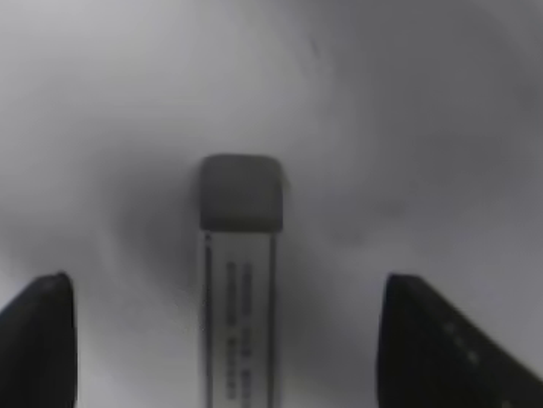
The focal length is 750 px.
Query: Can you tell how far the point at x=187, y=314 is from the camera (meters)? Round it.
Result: Looks like 0.15 m.
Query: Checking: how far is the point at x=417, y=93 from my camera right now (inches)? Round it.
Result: I'd estimate 5 in.
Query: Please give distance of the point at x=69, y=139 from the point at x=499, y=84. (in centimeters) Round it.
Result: It comes to 8 cm.
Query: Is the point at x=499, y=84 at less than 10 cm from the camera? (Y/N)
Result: N
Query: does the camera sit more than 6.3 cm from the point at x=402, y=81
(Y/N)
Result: Y
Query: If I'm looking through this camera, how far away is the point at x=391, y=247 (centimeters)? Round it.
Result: That's 15 cm.
